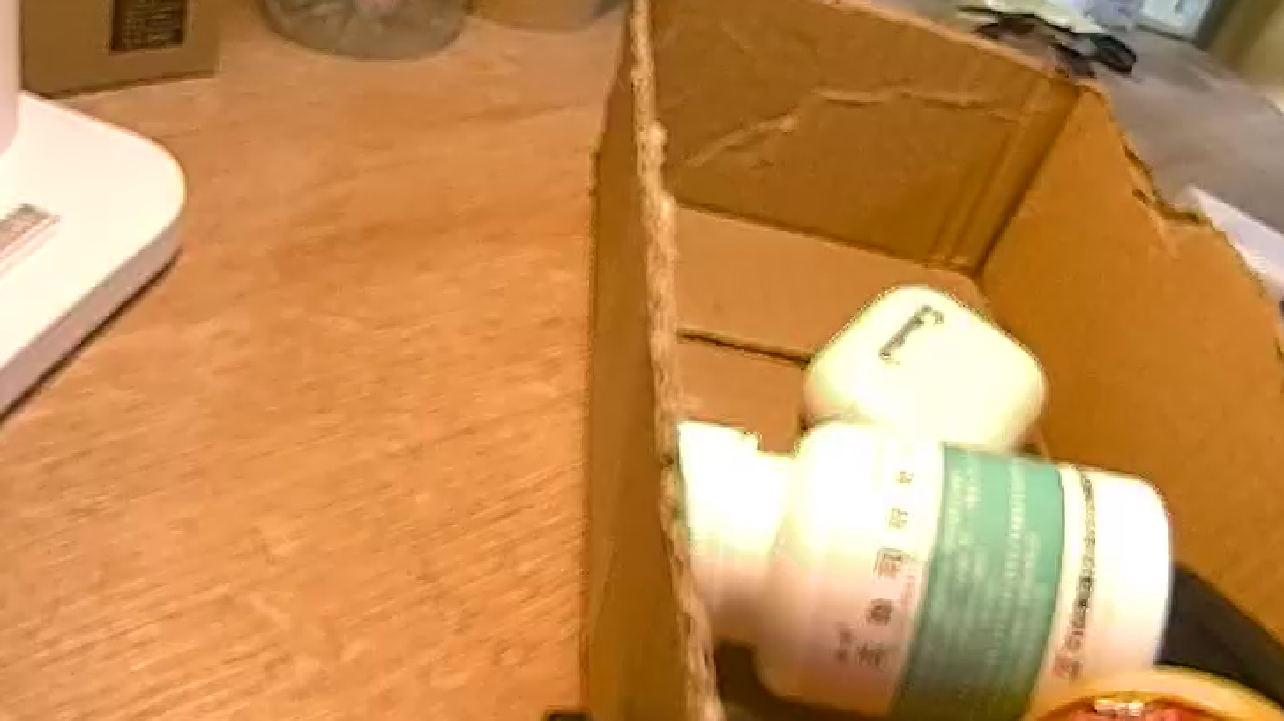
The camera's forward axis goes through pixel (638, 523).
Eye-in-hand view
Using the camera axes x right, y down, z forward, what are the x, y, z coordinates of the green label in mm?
(50, 4, 142)

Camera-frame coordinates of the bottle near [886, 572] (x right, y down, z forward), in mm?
(33, 12, 139)

